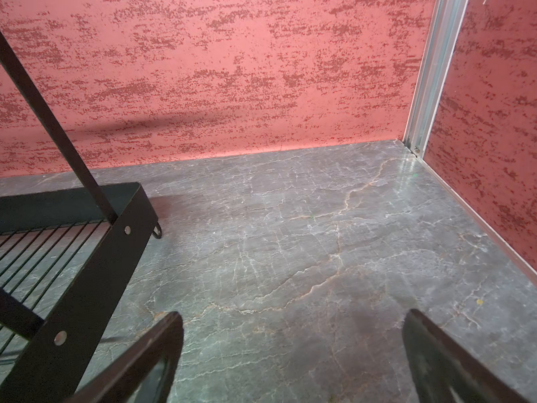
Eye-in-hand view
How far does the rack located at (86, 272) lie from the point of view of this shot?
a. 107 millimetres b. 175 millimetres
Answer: b.
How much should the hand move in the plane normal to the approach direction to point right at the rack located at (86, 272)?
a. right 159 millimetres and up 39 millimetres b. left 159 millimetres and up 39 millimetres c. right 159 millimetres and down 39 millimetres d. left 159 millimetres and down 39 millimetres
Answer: d.
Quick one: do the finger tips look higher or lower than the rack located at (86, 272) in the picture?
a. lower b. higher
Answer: a.
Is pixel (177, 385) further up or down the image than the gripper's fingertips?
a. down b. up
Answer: a.
